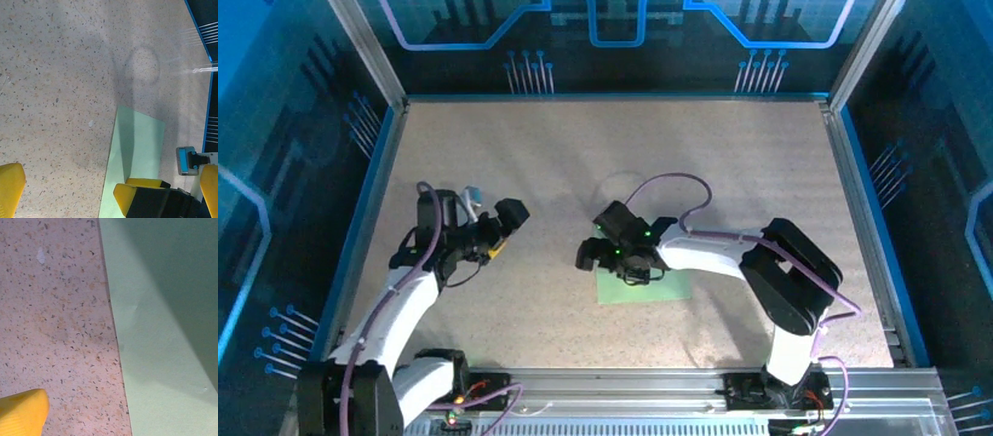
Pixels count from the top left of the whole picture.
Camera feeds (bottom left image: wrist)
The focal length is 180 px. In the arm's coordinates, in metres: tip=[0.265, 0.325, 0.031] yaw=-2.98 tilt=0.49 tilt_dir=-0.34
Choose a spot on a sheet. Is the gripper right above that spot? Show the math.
Sheet: pixel (184, 334)
Going straight down, the gripper lands at: (150, 380)
Offset right in the picture ≈ 0.019 m
Offset up in the picture ≈ 0.031 m
Picture right, in the arm's axes = (cos(yaw), sin(yaw)) = (cos(-2.98), sin(-2.98)) = (-0.987, -0.161)
Picture up, in the arm's axes = (-sin(yaw), cos(yaw)) = (0.161, -0.987)
Move = offset right × picture right + offset up × picture up = 0.019 × (-0.987, -0.161) + 0.031 × (0.161, -0.987) = (-0.014, -0.034) m
Target = tip + move = (0.265, 0.325) + (-0.014, -0.034) = (0.251, 0.291) m
Distance to move = √((-0.014)² + (-0.034)²) = 0.037 m
Lined up (within 0.02 m)? 0.037 ≥ 0.02, so no
